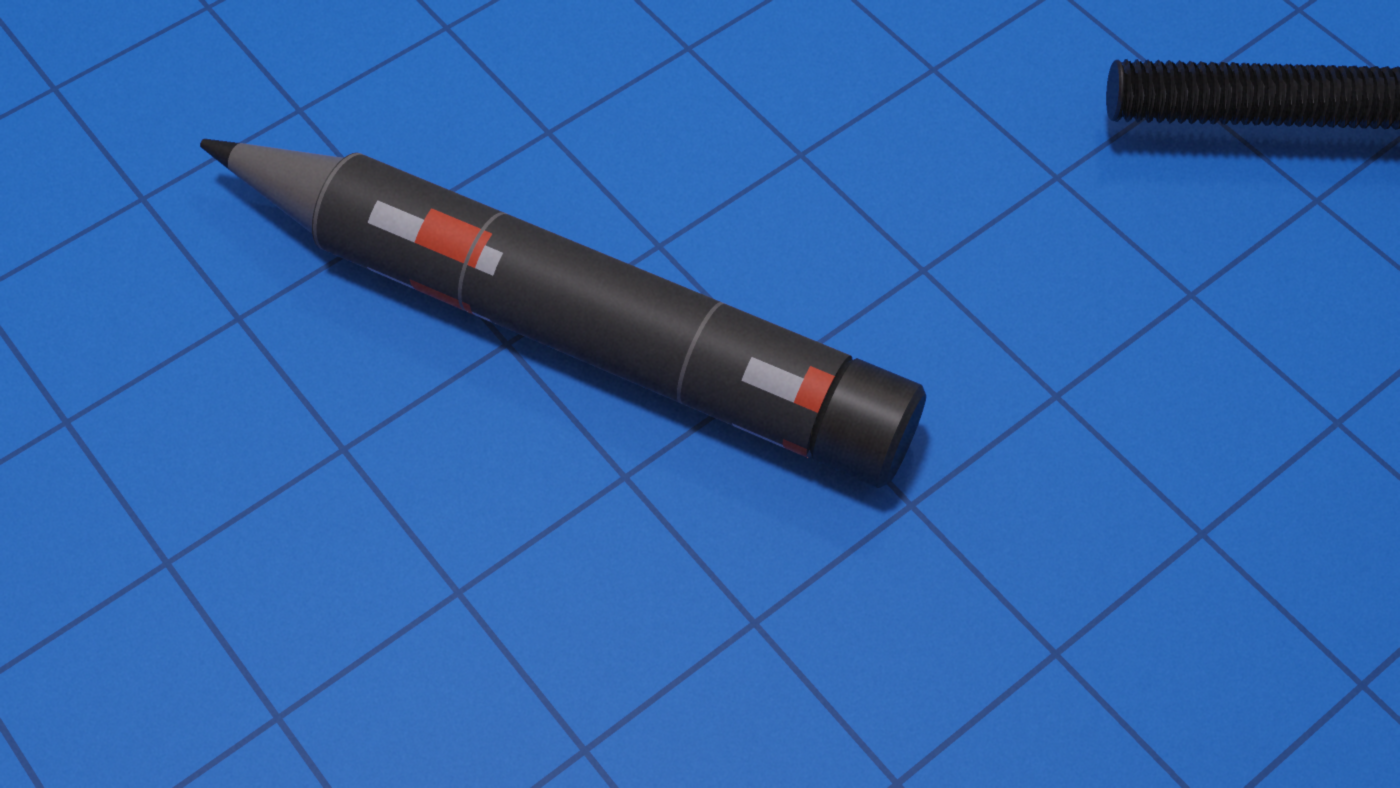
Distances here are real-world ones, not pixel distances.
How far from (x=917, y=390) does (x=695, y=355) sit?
31 mm

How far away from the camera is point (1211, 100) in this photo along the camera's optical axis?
27.1 centimetres

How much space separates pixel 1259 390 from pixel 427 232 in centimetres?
12.4

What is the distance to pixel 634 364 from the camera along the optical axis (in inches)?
9.75

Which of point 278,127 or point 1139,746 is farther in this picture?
point 278,127

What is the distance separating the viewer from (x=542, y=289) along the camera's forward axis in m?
0.249

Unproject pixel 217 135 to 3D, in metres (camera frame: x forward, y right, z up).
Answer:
(0.282, -0.078, 0.042)

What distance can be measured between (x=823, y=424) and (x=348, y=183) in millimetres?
79

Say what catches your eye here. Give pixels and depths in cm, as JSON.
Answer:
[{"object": "marker", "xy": [594, 307], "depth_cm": 24.7}]

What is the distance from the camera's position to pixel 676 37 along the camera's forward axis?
0.963 ft

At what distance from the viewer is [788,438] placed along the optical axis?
243mm

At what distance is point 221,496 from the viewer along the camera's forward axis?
0.814ft

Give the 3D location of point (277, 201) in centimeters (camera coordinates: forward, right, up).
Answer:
(26.4, -6.4, 2.9)

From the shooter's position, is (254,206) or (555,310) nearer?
(555,310)

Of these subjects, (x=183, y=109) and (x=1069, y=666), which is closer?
(x=1069, y=666)

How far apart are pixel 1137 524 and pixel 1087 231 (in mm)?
51

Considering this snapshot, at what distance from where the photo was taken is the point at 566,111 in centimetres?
28.5

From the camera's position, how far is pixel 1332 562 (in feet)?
0.800
